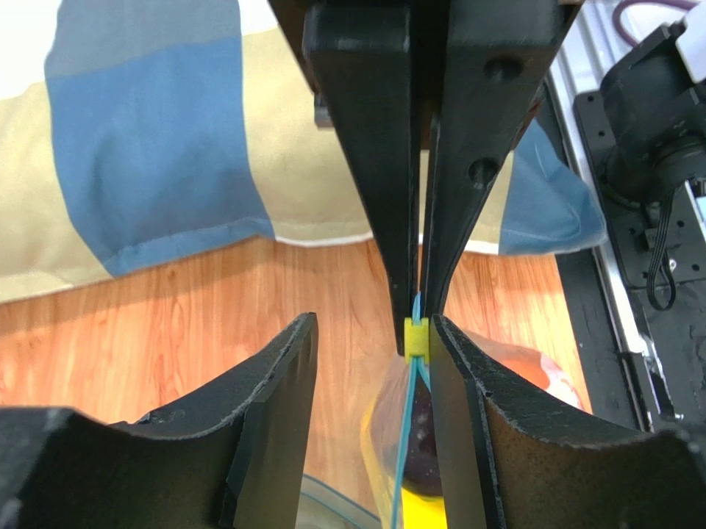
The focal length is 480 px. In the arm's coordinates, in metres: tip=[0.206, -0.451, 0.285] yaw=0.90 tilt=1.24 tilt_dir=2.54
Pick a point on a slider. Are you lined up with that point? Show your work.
Slider: at (415, 336)
Where the gripper would land if it went straight down: (439, 403)
Gap right in the image ≈ 0.010 m (as if seen from straight overhead; perspective puts the point's pixel left of the landing spot)
Gap up in the image ≈ 0.003 m
Image right, in the arm's axes = (cos(yaw), sin(yaw)) = (cos(0.90), sin(0.90)) = (0.622, 0.783)
Image up, in the arm's axes = (-sin(yaw), cos(yaw)) = (-0.783, 0.622)
Move = gap right × image right + gap up × image up = 0.010 × (0.622, 0.783) + 0.003 × (-0.783, 0.622) = (0.004, 0.010) m
New position = tip + move = (0.206, -0.451) + (0.004, 0.010) = (0.210, -0.441) m
Length of the move = √(0.004² + 0.010²) = 0.011 m
Lined up (within 0.02 m)? 0.011 < 0.02, so yes
